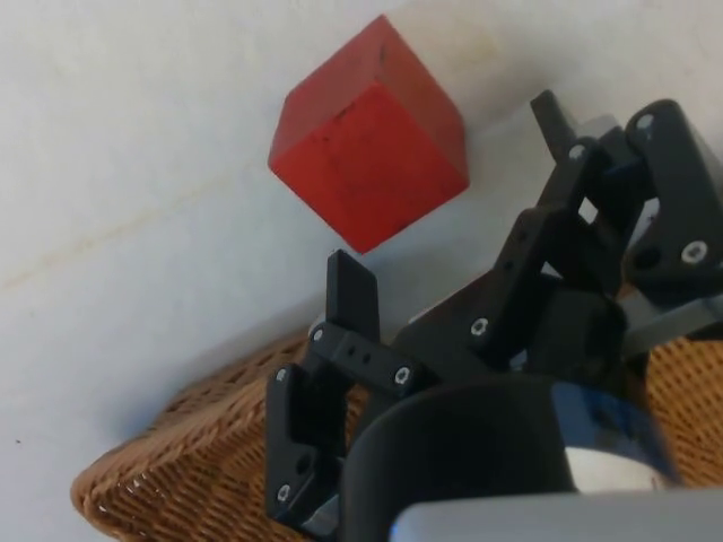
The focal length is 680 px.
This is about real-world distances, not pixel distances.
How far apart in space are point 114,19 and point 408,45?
10.6cm

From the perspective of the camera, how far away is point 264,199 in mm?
297

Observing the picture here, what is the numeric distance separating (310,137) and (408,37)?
62 mm

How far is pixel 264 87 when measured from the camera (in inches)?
10.33

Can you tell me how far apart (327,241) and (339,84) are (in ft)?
0.33

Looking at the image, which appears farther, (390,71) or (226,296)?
(226,296)

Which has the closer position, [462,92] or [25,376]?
[462,92]

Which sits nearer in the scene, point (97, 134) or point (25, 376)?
point (97, 134)

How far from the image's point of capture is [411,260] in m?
0.31

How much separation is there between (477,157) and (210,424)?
0.16 m

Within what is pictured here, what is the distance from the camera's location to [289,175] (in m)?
0.23

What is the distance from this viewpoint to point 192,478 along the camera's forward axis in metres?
0.41

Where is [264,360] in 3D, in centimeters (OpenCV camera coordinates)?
(-5.1, 4.0, 35.1)

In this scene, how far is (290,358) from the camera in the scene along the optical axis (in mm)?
331

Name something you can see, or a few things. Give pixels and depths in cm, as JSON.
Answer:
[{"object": "red cube", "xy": [368, 147], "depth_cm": 21.4}]

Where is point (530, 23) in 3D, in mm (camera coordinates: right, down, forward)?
(57, -90, 239)

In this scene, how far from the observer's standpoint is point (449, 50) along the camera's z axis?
9.73 inches

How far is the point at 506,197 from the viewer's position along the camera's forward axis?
287 millimetres
